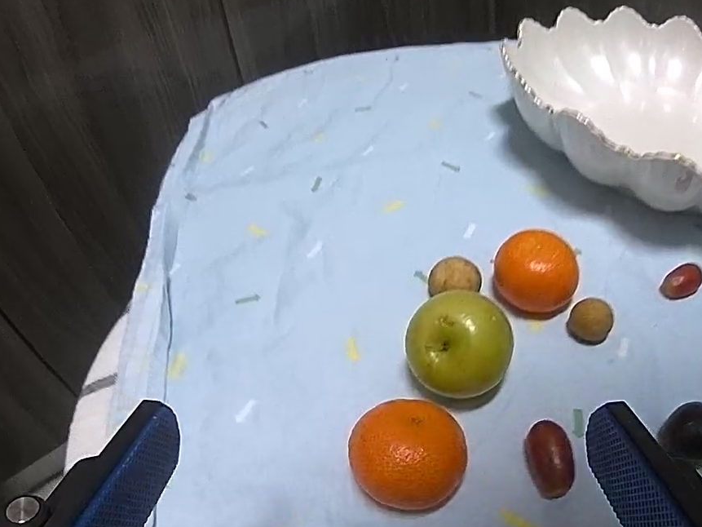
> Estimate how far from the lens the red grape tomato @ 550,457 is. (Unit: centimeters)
18.5
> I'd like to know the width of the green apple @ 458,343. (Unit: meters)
0.048
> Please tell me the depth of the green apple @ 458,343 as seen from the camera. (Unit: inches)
8.0
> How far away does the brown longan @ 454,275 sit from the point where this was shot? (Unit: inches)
10.2
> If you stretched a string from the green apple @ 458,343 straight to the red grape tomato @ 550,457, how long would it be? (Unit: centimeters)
6.2
